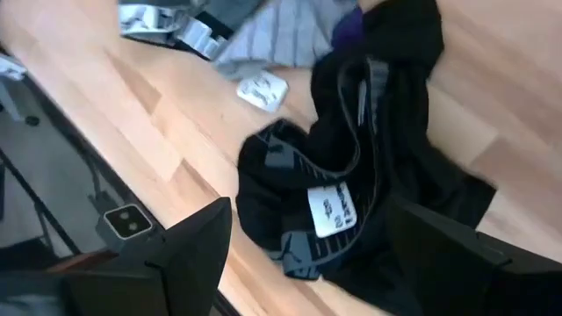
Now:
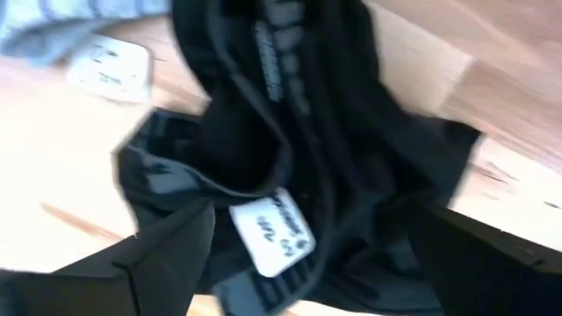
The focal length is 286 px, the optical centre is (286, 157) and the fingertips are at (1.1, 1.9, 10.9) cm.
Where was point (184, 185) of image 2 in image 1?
[287, 164]
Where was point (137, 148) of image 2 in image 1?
[261, 138]
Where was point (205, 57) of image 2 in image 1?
[327, 92]
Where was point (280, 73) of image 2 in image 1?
[367, 109]
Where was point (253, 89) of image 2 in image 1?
[349, 115]
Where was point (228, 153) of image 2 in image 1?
[322, 149]
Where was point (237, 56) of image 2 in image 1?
[345, 95]
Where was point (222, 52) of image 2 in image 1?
[339, 90]
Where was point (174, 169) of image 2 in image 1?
[286, 151]
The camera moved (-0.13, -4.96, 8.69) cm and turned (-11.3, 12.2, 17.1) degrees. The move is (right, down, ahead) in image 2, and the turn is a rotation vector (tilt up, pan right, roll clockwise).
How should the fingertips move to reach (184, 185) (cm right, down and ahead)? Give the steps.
In image 1: (287, 164)
Lens distortion: small
Without the rotation = (287, 164) rotated by (11.3, -12.2, -17.1) degrees = (219, 116)
Disparity in y = 116 − 185 = -69 px
Pixels from centre = 116 − 157 = -41 px
Depth = (focal length × move down − pixels from centre × move ahead) ÷ disparity = (286 × (-4.96) − (-41) × 8.69) ÷ (-69) = (-1418.56 − (-356.29)) ÷ (-69) = -1062.27 ÷ (-69) = 15.4 cm
Right of the camera = (x − centre x) × depth ÷ focal length = (184 − 286) × 15.4 ÷ 286 = -5.5 cm
Down from the camera = (y − centre y) × depth ÷ focal length = (185 − 157) × 15.4 ÷ 286 = 1.5 cm
Offset = (right, down, depth) − fingertips = (-5.5, 1.5, 15.4) − (1.1, 1.9, 10.9) = (-6.6, -0.4, 4.5) cm
Between the fingers? no
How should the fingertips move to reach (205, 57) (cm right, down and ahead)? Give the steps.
In image 1: (327, 92)
Lens distortion: small
Without the rotation = (327, 92) rotated by (11.3, -12.2, -17.1) degrees = (236, 29)
Disparity in x = 236 − 205 = 31 px
Pixels from centre = 236 − 286 = -50 px
Depth = (focal length × move right − pixels from centre × move ahead) ÷ disparity = (286 × (-0.13) − (-50) × 8.69) ÷ 31 = (-37.18 − (-434.5)) ÷ 31 = 397.32 ÷ 31 = 12.8 cm
Right of the camera = (x − centre x) × depth ÷ focal length = (205 − 286) × 12.8 ÷ 286 = -3.6 cm
Down from the camera = (y − centre y) × depth ÷ focal length = (57 − 157) × 12.8 ÷ 286 = -4.5 cm
Offset = (right, down, depth) − fingertips = (-3.6, -4.5, 12.8) − (1.1, 1.9, 10.9) = (-4.7, -6.4, 1.9) cm
Between the fingers? no
